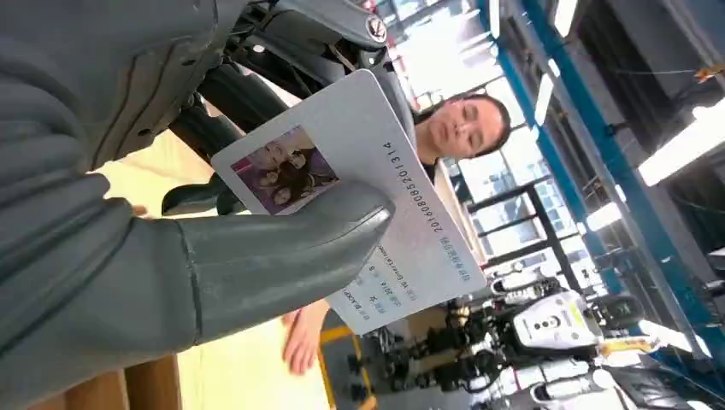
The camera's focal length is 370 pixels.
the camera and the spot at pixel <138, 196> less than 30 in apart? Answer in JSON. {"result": true}
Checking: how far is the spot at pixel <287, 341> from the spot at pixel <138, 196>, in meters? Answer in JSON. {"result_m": 0.354}
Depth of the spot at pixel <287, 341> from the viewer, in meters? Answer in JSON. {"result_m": 0.663}
